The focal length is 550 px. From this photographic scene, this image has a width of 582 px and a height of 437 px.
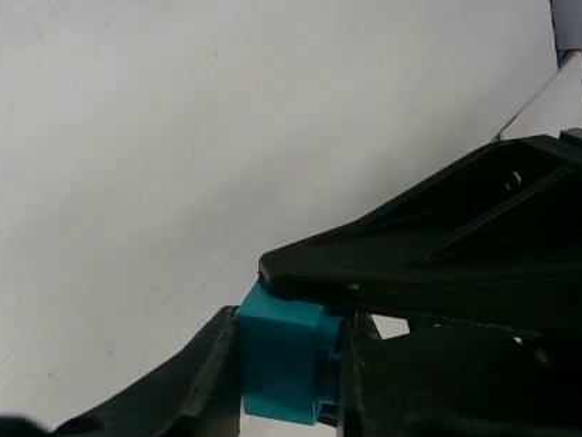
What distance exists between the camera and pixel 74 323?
32.2 centimetres

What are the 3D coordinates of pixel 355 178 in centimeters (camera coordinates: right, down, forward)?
(5.3, -3.2, 45.4)

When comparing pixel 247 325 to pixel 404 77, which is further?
pixel 404 77

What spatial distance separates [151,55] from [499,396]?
0.273 m

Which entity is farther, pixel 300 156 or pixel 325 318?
pixel 300 156

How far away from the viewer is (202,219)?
368 mm

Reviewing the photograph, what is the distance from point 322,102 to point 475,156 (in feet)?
0.909

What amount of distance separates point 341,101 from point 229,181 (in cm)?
11.5

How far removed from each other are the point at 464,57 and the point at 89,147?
35.9 cm

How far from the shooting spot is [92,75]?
0.307 m

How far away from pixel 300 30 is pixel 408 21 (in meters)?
0.118

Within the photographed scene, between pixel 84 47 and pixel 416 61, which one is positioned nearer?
pixel 84 47

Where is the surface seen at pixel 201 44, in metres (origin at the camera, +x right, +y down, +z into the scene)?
(-0.055, -0.106, 0.345)

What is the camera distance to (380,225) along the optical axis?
144mm

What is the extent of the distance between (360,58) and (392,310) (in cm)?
34.4

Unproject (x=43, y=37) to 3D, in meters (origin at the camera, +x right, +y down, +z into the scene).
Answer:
(-0.126, -0.092, 0.288)

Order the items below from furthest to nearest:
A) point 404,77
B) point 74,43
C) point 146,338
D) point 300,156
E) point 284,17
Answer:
point 404,77
point 300,156
point 284,17
point 146,338
point 74,43

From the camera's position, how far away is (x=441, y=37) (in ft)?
1.614

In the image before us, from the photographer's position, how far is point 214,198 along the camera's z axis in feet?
1.213

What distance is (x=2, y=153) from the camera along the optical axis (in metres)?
0.285

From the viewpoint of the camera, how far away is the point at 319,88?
412 millimetres

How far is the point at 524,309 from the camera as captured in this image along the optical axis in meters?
0.110

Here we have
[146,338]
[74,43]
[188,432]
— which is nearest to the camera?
[188,432]
